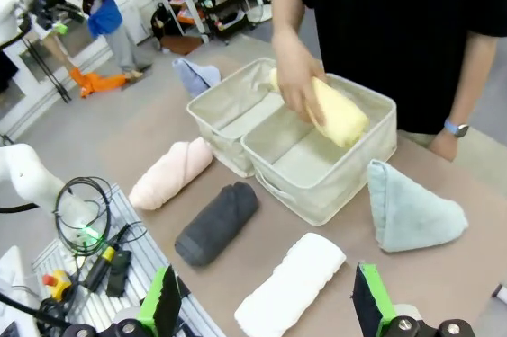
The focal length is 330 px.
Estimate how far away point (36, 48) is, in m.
3.121
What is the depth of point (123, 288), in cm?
85.2
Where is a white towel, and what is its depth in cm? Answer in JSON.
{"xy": [292, 288], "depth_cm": 52.7}
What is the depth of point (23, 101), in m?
3.364
